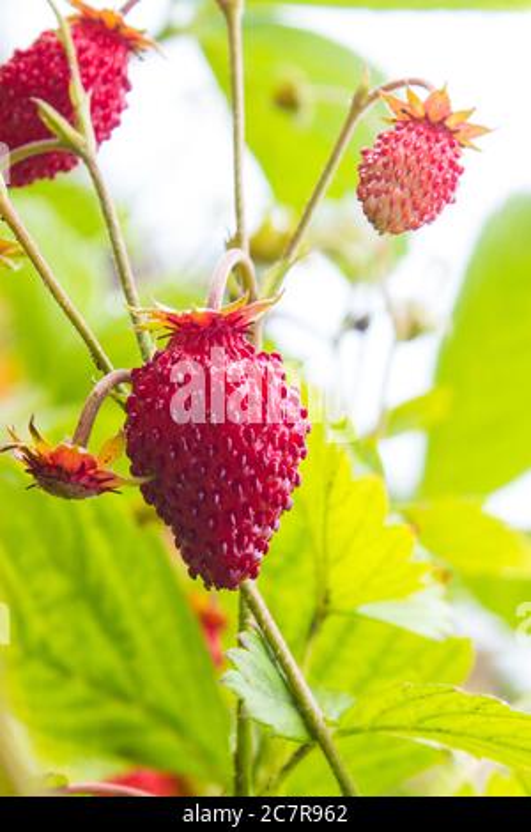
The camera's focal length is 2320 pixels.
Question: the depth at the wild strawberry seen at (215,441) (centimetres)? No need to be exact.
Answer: The depth is 15 centimetres.

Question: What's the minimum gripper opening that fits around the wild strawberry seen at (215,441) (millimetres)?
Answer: I'd estimate 11 millimetres.

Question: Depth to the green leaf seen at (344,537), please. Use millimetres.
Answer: I'd say 179 millimetres.

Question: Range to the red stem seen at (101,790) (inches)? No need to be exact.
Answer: Around 7 inches.

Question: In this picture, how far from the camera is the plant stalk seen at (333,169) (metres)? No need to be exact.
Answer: 0.16 metres.

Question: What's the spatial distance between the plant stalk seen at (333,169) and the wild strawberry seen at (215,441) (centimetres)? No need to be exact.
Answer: Around 2 centimetres, point to point.

